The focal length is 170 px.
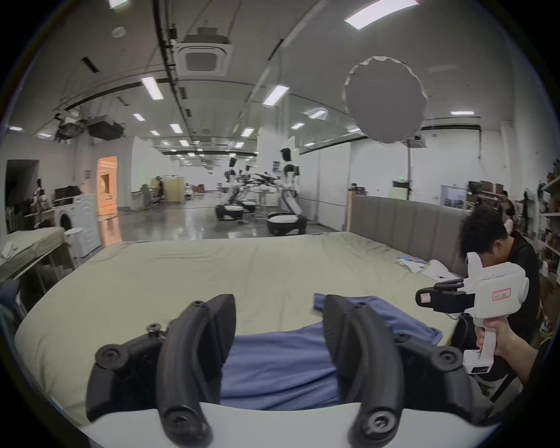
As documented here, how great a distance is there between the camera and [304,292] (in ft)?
1.794

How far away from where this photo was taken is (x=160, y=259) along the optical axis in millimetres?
690

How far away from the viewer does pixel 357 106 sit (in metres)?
1.213

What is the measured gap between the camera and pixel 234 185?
3.830m

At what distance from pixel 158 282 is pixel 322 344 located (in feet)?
1.979

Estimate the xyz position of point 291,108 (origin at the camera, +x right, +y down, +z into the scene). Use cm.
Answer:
(54.7, -553.1, 664.2)

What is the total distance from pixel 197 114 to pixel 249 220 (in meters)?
7.115

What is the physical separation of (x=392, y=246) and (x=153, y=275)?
4.651 feet

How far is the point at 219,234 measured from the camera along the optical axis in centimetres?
300.4

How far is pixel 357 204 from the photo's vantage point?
1.341 meters

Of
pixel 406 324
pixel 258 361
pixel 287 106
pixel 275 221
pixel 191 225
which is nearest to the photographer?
pixel 258 361

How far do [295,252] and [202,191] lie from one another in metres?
7.803

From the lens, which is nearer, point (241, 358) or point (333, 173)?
point (241, 358)

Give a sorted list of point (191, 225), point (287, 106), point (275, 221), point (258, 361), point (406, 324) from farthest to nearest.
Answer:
point (287, 106), point (191, 225), point (275, 221), point (406, 324), point (258, 361)

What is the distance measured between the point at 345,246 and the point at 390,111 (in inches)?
49.46

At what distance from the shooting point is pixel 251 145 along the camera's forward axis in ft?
27.131

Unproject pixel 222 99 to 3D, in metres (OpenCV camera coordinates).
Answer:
(-2.587, -5.604, 5.727)

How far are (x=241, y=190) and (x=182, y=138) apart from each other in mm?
5060

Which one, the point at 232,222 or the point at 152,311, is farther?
the point at 232,222

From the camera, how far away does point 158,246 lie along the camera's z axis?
0.845 metres

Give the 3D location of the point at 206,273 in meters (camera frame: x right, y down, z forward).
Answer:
(-0.306, 0.202, 0.623)

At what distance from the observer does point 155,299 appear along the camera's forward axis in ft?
1.326

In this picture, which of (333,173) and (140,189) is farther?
(140,189)
